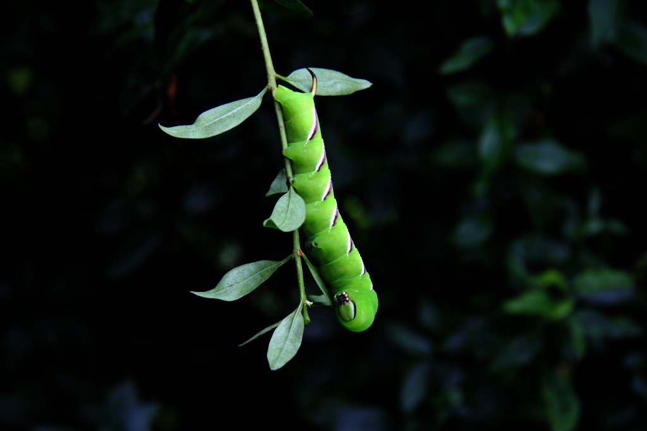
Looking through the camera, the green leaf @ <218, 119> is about 8.1 inches away.
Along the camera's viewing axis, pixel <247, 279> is 8.1 inches out.
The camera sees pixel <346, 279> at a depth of 9.0 inches.
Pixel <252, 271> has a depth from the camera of 8.1 inches.
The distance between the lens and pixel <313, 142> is 8.8 inches.
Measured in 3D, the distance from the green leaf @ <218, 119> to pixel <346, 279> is 2.7 inches.
